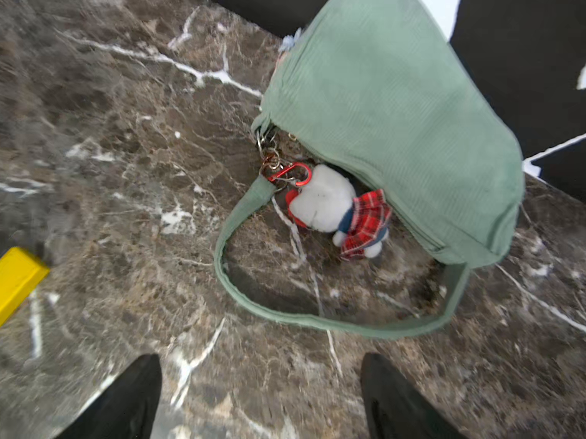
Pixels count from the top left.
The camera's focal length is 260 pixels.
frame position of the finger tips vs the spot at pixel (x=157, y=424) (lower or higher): higher
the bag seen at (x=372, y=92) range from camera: 8.3 in
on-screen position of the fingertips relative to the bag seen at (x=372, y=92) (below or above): below
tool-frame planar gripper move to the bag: 3.6 in to the right / 3.1 in up
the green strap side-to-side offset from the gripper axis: 5.1 in to the right
